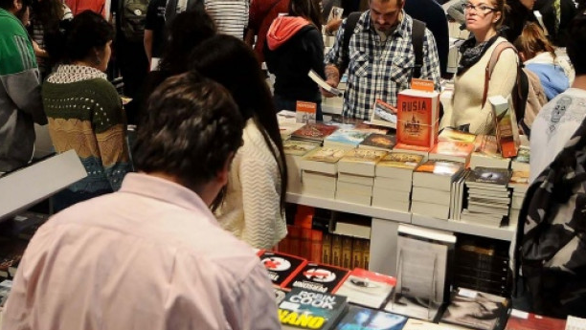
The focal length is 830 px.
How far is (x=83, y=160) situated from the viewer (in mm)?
3848

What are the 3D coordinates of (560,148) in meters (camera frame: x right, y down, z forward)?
(0.89, -0.05, 2.75)

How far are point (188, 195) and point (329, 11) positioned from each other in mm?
6522

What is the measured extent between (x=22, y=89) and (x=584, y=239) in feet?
8.51

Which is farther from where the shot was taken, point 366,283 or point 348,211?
point 348,211

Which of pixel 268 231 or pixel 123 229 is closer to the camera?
pixel 123 229

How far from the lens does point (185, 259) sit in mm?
1409

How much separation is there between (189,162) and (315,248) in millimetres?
2415

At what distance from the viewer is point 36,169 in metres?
2.66

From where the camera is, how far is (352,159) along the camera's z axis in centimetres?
367

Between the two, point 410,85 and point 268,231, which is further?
point 410,85

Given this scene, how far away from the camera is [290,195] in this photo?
378 centimetres

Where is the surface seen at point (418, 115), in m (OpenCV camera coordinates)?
(0.59, -0.23, 3.86)

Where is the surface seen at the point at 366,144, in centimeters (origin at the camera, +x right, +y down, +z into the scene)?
(34, -9, 390)

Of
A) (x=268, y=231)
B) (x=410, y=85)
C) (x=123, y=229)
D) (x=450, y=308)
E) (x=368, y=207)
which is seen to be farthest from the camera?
(x=410, y=85)

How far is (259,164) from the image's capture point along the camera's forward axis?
9.51 ft

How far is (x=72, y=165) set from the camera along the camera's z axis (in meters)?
2.71

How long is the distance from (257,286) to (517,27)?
477 cm

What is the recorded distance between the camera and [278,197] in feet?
9.78

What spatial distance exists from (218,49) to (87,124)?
3.66 ft

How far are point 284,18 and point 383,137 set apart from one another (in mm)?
1631

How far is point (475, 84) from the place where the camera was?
4.26 meters

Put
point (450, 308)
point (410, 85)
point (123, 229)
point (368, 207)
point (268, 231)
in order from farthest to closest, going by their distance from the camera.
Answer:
point (410, 85)
point (368, 207)
point (268, 231)
point (450, 308)
point (123, 229)
